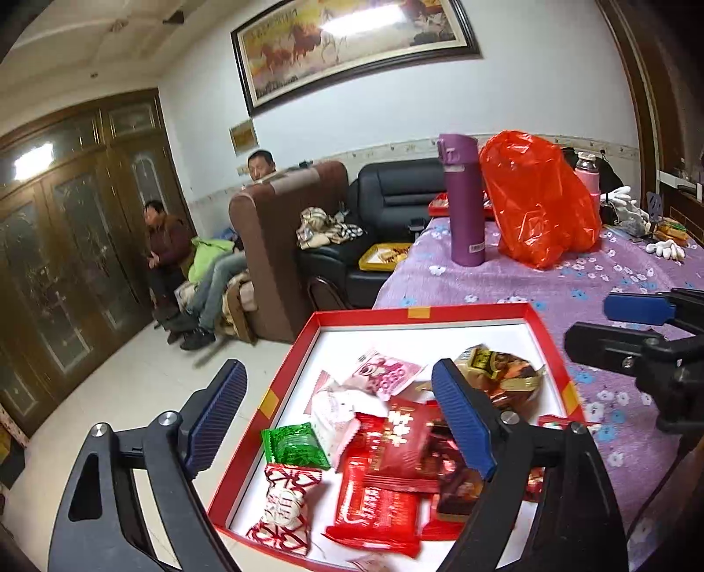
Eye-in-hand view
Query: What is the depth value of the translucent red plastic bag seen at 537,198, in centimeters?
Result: 35.9
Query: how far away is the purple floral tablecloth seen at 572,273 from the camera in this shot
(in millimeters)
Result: 330
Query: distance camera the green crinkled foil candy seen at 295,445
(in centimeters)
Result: 18.7
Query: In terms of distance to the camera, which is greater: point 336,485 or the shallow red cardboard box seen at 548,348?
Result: shallow red cardboard box seen at 548,348
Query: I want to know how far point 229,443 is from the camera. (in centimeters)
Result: 106.4
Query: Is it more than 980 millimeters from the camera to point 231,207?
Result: Yes
